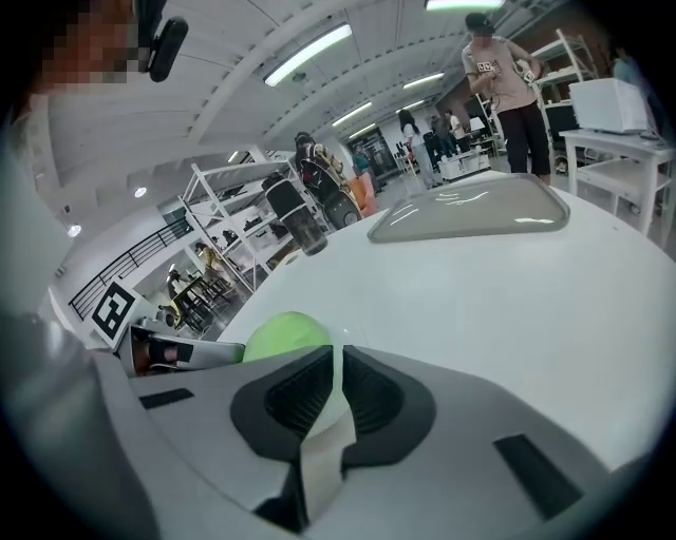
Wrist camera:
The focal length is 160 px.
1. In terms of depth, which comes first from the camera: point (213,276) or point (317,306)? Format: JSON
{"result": "point (317,306)"}
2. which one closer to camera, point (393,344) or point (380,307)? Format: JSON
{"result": "point (393,344)"}
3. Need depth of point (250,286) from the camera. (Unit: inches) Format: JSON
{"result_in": 83.0}
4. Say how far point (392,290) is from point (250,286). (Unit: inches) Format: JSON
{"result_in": 91.5}
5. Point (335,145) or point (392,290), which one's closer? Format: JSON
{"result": "point (392,290)"}
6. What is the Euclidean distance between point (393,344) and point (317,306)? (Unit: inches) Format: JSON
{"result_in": 5.8}
